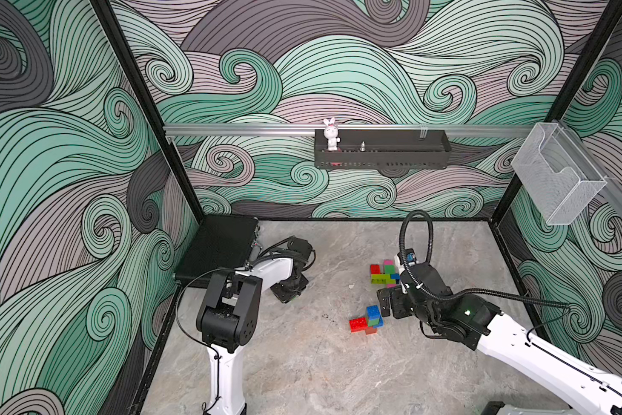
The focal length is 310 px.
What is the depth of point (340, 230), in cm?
120.4
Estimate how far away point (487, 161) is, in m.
1.079
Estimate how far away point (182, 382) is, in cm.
83.7
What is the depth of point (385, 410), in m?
0.796
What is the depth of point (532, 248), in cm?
105.7
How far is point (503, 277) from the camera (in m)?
1.061
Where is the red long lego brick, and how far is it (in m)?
(358, 324), 0.886 m
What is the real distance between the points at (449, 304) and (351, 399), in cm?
42.2
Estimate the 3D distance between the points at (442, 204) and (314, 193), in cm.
50.9
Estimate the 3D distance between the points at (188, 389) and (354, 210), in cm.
82.4
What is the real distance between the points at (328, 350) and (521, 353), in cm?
54.5
